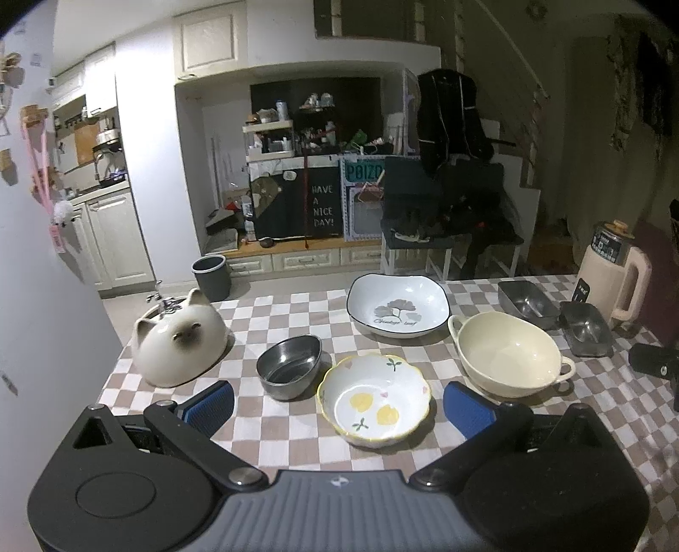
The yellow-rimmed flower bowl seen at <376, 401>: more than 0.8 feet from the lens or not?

Yes.

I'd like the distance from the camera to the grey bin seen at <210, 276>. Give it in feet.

6.5 feet.

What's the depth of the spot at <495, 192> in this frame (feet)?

6.5 feet.

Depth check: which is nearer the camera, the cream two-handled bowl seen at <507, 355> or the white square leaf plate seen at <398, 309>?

The cream two-handled bowl.

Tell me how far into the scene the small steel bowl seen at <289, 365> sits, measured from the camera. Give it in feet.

1.6 feet.

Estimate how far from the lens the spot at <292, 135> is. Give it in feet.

6.1 feet.

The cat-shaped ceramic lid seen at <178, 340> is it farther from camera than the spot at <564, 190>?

No.

